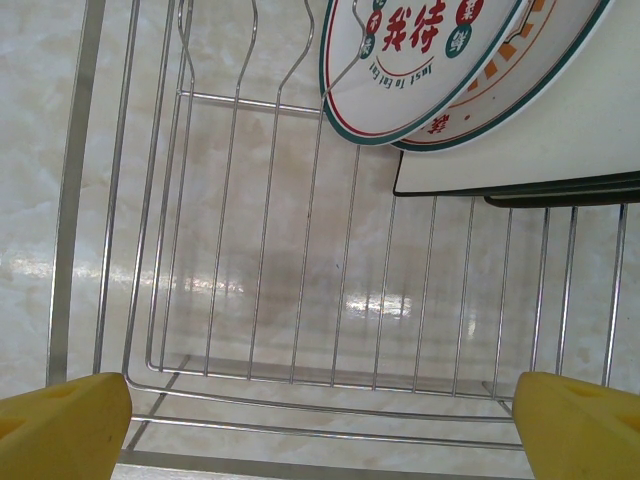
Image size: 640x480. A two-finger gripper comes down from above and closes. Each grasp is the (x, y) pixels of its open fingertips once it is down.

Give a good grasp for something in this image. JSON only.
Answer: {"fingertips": [[428, 453], [434, 424]]}

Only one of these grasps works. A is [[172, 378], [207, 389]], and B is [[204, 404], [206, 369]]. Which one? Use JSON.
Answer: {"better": "B", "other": "too_narrow"}

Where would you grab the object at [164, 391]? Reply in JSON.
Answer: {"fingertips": [[188, 402], [192, 366]]}

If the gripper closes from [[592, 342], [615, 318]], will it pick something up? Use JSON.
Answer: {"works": false, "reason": "too_narrow"}

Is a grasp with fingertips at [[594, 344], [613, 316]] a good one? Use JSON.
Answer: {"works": false, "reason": "too_narrow"}

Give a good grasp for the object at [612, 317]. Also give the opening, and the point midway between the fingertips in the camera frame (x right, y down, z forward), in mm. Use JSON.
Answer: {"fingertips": [[587, 326], [619, 333]], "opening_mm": 28, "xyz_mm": [231, 70, 317]}

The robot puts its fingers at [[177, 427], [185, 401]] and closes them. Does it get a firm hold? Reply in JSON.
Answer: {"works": true}

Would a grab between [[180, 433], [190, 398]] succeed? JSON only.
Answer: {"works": true}

